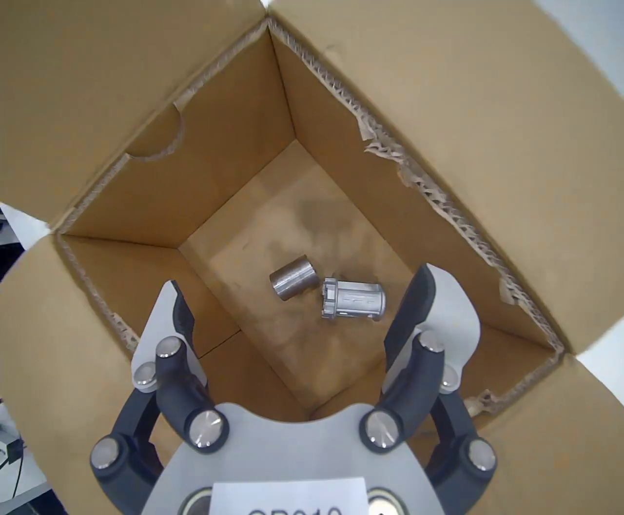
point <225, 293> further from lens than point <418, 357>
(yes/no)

Yes

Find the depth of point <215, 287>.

Approximately 0.317 m

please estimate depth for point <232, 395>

Approximately 0.209 m

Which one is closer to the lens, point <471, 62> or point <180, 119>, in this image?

Point <471, 62>

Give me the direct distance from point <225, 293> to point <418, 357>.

Approximately 0.283 m

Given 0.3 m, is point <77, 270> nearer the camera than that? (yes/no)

Yes

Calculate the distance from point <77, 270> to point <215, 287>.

Approximately 0.155 m

